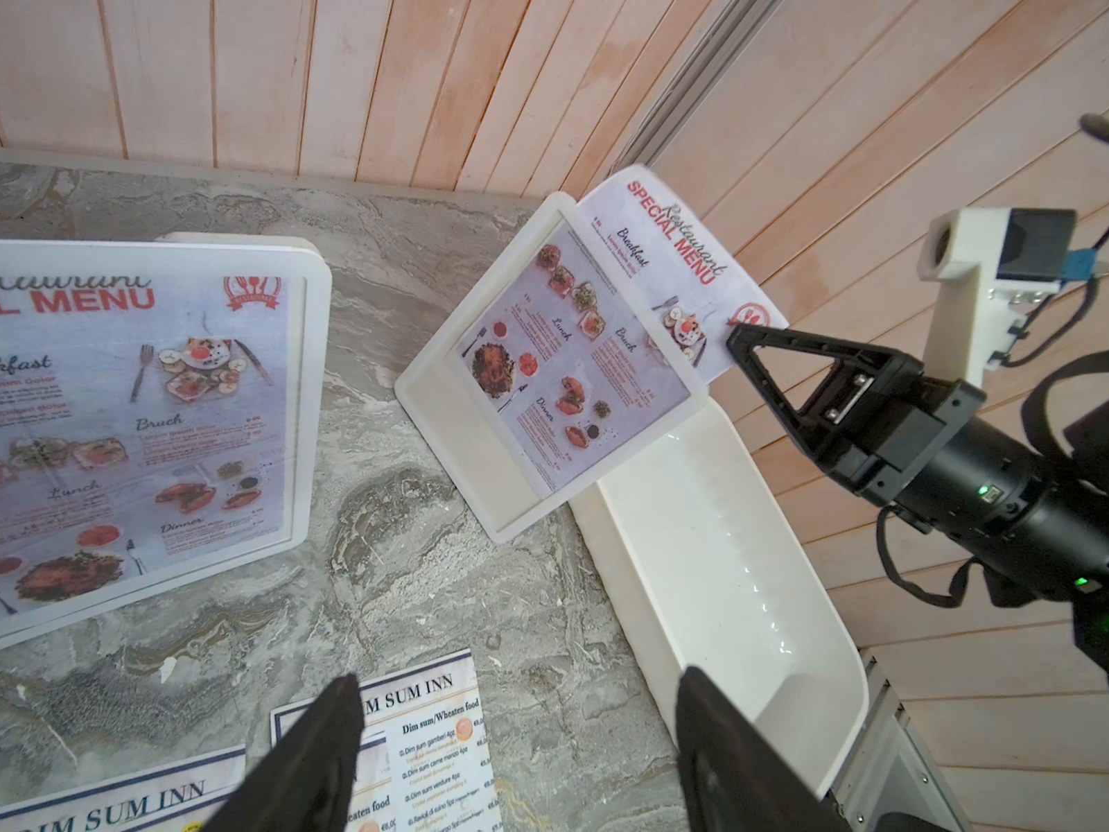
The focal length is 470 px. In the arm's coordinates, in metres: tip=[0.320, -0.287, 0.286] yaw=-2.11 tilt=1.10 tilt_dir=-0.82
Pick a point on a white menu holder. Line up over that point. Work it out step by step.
White menu holder: pixel (441, 407)
Where the gripper would land: (315, 723)
Offset right in the picture: about 0.048 m
Offset up in the picture: about 0.214 m
Picture right, in the arm's axes = (cos(yaw), sin(yaw)) = (cos(-2.11), sin(-2.11)) = (-0.513, -0.858)
Picture up, in the arm's axes = (-sin(yaw), cos(yaw)) = (0.858, -0.513)
Move = offset right * picture right + offset up * picture up = 0.048 * (-0.513, -0.858) + 0.214 * (0.858, -0.513) = (0.159, -0.151) m
Target = tip + move = (0.320, -0.287) + (0.159, -0.151) = (0.479, -0.438) m
Length of the move = sqrt(0.159^2 + (-0.151)^2) = 0.219 m
Lined up to begin with (within 0.02 m)? 0.219 >= 0.02, so no
